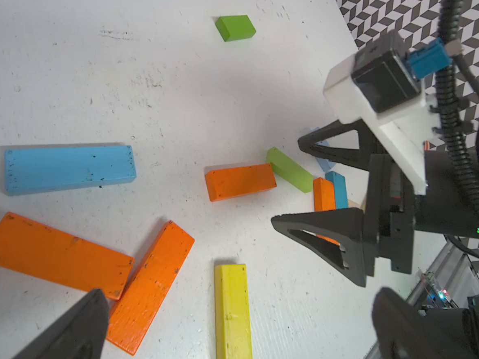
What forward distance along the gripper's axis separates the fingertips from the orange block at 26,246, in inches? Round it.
3 in.
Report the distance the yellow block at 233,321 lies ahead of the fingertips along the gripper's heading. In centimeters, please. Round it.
Approx. 9 cm.
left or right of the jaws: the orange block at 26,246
Should be left.
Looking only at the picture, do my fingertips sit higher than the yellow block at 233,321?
Yes.
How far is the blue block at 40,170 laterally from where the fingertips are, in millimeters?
Just about 138 mm left.
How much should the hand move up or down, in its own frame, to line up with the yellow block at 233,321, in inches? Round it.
The up/down move of the end effector in its own frame that lines it up with the yellow block at 233,321 is 6 in down.
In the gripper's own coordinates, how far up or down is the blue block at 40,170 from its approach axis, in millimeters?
The gripper's vertical error to the blue block at 40,170, expressed in its own frame, is 21 mm down.
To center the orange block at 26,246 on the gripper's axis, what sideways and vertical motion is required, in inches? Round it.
It's 5 in left and 2 in down in the gripper's frame.
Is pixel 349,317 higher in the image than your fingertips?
No.
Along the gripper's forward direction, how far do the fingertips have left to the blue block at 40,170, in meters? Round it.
The blue block at 40,170: 0.11 m.
